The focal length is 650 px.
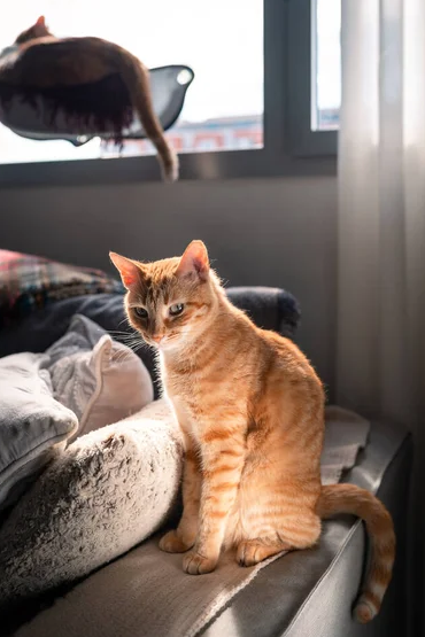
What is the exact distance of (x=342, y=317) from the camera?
1690 millimetres

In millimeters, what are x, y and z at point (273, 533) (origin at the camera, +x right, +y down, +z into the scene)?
(101, 351, 1065)

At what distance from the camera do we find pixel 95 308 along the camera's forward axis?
5.43 feet

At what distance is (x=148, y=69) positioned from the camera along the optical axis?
1.95 meters

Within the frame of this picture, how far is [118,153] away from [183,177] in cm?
25

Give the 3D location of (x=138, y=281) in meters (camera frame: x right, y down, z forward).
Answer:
(-0.12, -0.06, 1.10)

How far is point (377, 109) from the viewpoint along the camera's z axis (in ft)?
5.18

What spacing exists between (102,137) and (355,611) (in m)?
1.55

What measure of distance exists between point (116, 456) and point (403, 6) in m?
1.21

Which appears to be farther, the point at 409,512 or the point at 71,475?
the point at 409,512

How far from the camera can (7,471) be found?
86 cm

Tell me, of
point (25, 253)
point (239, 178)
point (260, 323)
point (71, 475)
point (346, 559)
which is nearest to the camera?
point (71, 475)

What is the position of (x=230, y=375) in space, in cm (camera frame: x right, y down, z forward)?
(3, 9, 106)

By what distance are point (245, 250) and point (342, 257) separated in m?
0.34

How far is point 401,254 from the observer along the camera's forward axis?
1.58m

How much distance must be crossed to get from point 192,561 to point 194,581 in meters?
0.04

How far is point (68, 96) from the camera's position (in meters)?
2.04

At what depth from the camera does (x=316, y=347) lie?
187 cm

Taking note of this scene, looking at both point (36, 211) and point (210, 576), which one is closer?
point (210, 576)

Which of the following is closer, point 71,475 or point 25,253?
point 71,475

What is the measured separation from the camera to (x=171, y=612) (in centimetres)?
84

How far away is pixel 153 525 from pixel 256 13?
148 centimetres

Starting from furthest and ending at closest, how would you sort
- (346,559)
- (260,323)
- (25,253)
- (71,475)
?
(25,253) → (260,323) → (346,559) → (71,475)
